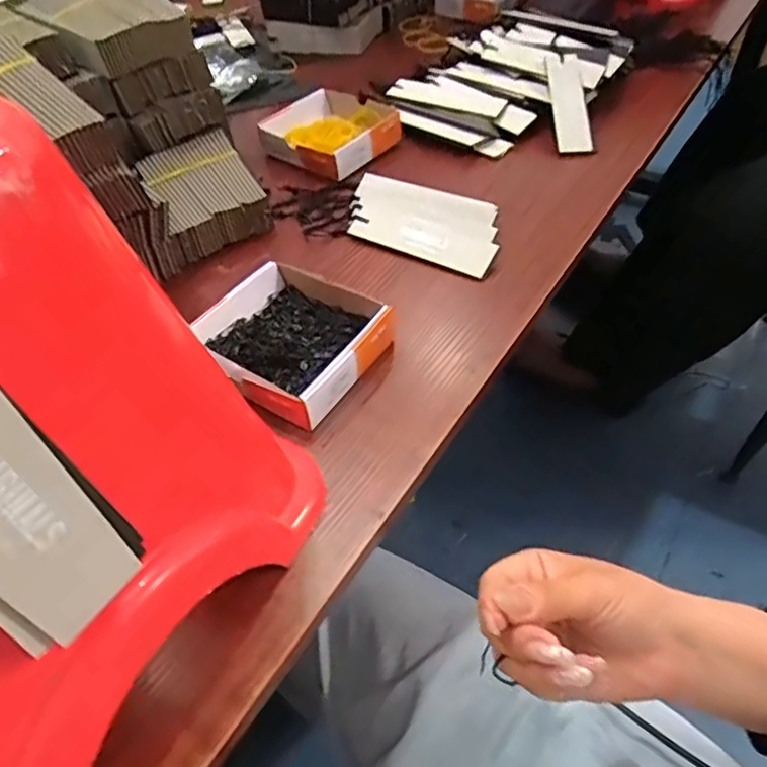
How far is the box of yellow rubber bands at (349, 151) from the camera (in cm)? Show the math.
Opposite edges: (258, 133), (401, 133)
Actual span ≈ 15.0 cm
Span in the image = 401 − 258 = 143 px
Focal length ≈ 600 px
Distance = focal length × actual span / span in the image = 600 × 15.0 / 143 = 62.9 cm
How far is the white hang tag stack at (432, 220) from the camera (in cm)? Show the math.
Opposite edges: (356, 197), (498, 244)
Actual span ≈ 12.5 cm
Span in the image = √((498 − 356)² + (244 − 197)²) = 150 px
Distance = focal length × actual span / span in the image = 600 × 12.5 / 150 = 50.0 cm
